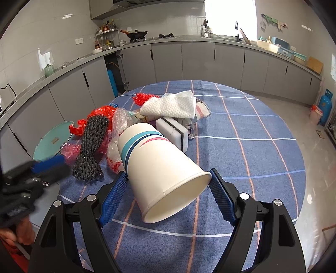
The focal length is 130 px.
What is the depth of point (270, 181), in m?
0.157
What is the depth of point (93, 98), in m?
1.083
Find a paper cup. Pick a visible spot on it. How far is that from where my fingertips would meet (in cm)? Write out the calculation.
Where the fingertips would meet: at (167, 174), depth ~ 12.9 cm
Paper cup: at (159, 172), depth ~ 8.3 cm
Forward = object depth - fingertip depth = 8.3 - 12.9 = -4.6 cm
Right of the fingertips ~ -0.5 cm
Down from the fingertips ~ -1.4 cm
Straight-line distance = sqrt(forward**2 + right**2 + down**2) = sqrt((-4.6)**2 + (-0.5)**2 + (-1.4)**2) = 4.8 cm
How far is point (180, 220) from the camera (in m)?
0.143
